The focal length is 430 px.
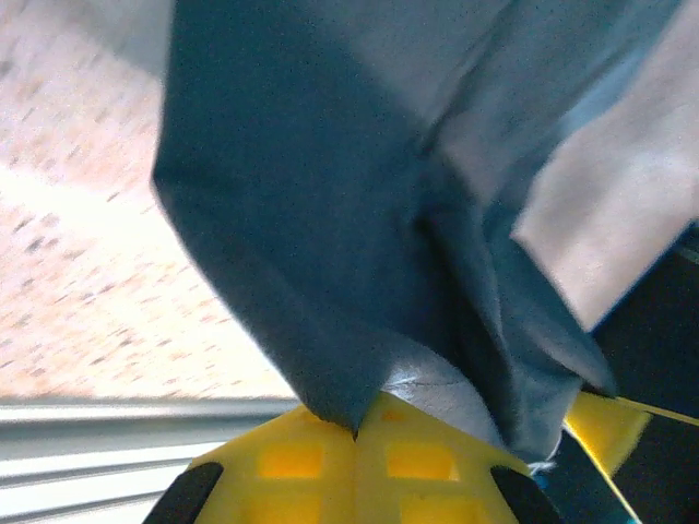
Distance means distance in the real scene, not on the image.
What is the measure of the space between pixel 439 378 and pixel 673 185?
453mm

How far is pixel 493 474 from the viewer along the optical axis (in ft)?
0.197

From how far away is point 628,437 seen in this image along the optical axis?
0.629 ft

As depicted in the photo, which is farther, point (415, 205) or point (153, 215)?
point (415, 205)

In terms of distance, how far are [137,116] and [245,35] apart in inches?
1.66

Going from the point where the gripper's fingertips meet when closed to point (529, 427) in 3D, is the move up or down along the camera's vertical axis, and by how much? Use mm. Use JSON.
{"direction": "down", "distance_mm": 45}

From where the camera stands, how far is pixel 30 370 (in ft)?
0.526

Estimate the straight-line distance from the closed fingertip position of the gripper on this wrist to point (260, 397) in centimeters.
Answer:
17.9

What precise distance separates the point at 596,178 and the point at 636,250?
0.249 metres

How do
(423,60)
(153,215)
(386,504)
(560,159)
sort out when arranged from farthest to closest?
(560,159), (423,60), (153,215), (386,504)

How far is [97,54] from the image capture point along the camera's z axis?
116mm

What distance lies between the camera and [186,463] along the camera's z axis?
0.252m

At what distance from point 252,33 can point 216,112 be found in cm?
2.8

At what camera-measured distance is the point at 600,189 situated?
1.173 feet

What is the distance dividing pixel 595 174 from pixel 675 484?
0.766 ft

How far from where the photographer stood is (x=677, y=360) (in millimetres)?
620

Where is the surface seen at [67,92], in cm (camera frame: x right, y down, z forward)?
(-7.8, -4.7, 11.7)

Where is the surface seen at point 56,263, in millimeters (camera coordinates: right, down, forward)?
(-99, 1, 142)

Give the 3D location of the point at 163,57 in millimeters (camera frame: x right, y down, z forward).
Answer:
(-55, -60, 124)

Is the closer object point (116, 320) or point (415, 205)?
point (116, 320)

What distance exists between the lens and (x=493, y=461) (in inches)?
2.50

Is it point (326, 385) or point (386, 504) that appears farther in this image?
point (326, 385)

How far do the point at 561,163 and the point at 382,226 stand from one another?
16.8 centimetres

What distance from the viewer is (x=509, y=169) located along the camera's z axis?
25.4 cm

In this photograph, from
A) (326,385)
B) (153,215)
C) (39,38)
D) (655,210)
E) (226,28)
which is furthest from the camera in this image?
(655,210)

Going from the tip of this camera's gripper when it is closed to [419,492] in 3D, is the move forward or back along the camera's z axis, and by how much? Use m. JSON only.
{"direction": "back", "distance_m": 0.036}

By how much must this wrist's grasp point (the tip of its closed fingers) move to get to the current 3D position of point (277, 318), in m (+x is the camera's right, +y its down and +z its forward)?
(-0.019, -0.020, 0.014)
